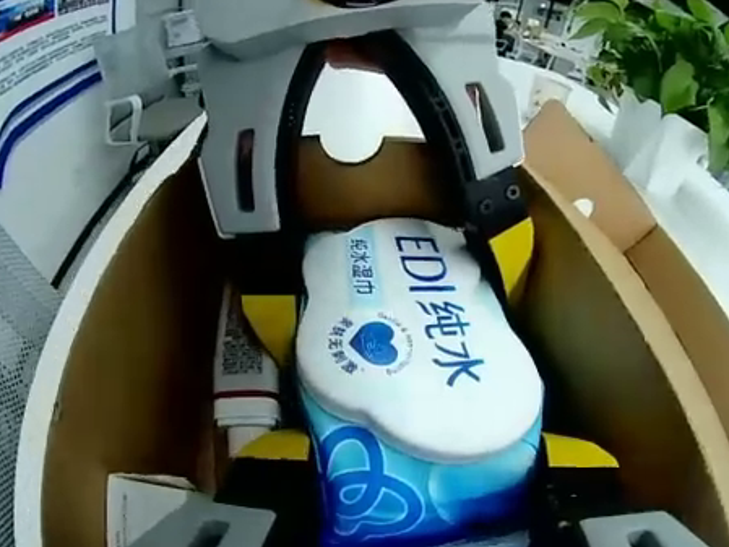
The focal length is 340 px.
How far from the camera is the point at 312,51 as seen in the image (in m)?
0.095

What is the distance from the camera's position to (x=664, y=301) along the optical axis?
6.66 inches

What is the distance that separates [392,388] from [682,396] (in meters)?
0.082

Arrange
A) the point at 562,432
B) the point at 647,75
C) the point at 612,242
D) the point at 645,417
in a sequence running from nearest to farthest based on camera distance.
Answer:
the point at 645,417, the point at 562,432, the point at 612,242, the point at 647,75

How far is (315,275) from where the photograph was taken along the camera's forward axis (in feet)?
0.404

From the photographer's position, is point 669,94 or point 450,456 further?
point 669,94

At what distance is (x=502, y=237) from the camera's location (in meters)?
0.121

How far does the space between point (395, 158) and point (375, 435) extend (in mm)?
115

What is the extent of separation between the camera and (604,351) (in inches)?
3.31

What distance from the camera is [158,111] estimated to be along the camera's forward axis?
142.1cm

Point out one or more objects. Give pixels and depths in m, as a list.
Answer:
- box [655,328]: 0.075 m
- pack [411,391]: 0.087 m
- white tube [241,370]: 0.126 m

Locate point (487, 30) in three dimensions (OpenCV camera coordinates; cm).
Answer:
(3.7, -8.1, 8.7)

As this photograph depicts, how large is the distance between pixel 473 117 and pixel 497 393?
0.088 m

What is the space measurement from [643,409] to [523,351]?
4.3cm

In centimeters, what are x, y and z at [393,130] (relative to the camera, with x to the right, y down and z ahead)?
(3.0, -17.0, 38.2)

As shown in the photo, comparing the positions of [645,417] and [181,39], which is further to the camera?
[181,39]

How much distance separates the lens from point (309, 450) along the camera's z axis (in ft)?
0.282

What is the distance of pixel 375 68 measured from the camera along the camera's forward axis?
10.8cm
